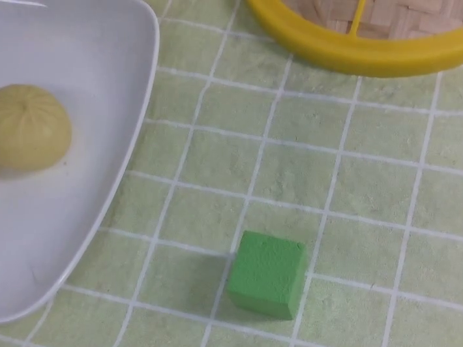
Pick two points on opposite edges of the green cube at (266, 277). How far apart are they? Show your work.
Real size ~ 4.3 cm
Edges: (258, 312), (277, 237)
Size in the image = sqrt((277 - 258)**2 + (312 - 237)**2) = 77 px
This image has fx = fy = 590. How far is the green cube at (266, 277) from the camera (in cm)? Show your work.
Depth = focal length * real size / size in the image = 590 * 4.3 / 77 = 32.9 cm
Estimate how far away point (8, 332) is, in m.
0.349
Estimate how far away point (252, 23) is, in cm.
41.5
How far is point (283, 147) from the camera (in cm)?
37.4
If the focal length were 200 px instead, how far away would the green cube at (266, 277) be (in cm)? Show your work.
Depth = focal length * real size / size in the image = 200 * 4.3 / 77 = 11.2 cm
